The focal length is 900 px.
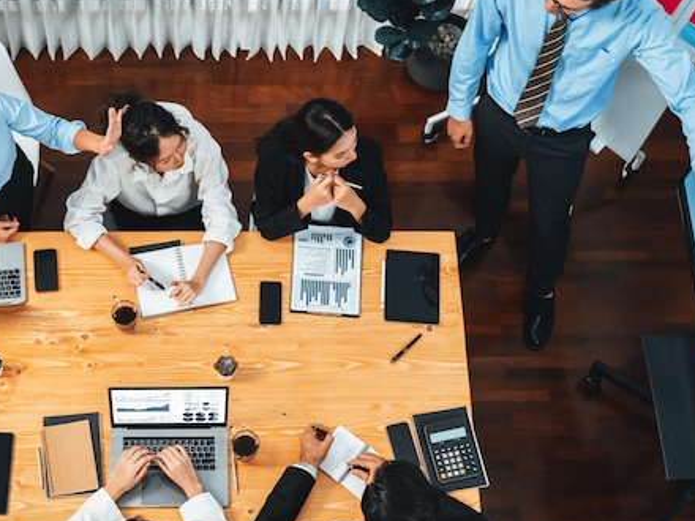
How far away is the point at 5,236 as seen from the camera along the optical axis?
2.84m

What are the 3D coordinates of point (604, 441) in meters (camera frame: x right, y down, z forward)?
(1.03, 0.73, 3.65)

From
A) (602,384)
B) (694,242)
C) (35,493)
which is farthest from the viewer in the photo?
(602,384)

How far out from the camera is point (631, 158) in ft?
13.2

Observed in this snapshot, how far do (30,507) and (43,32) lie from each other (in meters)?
2.62

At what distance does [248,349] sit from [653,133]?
8.27 ft

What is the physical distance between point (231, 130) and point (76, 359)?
1794 mm

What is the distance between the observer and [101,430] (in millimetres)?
2611

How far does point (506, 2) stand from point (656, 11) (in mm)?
452

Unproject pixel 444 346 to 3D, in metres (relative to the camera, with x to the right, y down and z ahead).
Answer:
(0.30, 0.26, 2.78)

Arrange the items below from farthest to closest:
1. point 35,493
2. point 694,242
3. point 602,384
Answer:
point 602,384 → point 694,242 → point 35,493

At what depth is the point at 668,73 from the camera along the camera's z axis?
2821 mm

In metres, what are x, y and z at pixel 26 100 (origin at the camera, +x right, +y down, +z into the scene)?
(-1.16, -0.58, 3.24)

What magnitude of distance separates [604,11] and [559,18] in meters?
0.13

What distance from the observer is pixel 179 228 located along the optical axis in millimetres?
3277

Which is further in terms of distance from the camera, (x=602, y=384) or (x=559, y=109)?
(x=602, y=384)

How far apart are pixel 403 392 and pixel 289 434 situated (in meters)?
0.36

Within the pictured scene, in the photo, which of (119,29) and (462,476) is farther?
(119,29)

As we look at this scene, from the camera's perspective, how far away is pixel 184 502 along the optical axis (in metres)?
2.52

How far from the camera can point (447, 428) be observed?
8.69ft

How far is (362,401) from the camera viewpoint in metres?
2.69

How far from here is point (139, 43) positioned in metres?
4.34
